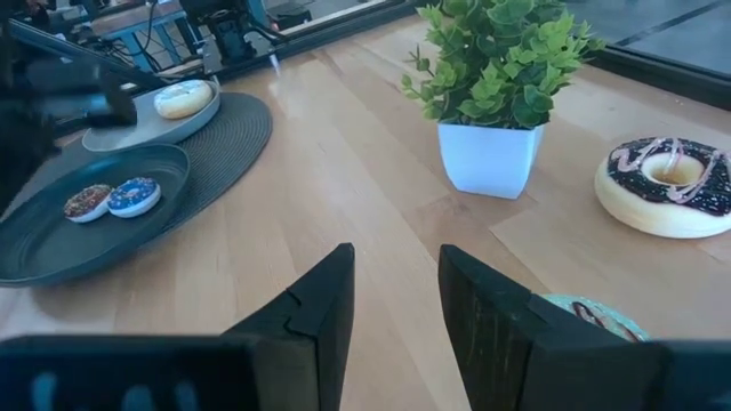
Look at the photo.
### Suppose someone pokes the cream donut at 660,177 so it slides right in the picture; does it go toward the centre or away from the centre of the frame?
Away from the centre.

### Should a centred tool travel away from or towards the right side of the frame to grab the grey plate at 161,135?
Away from.

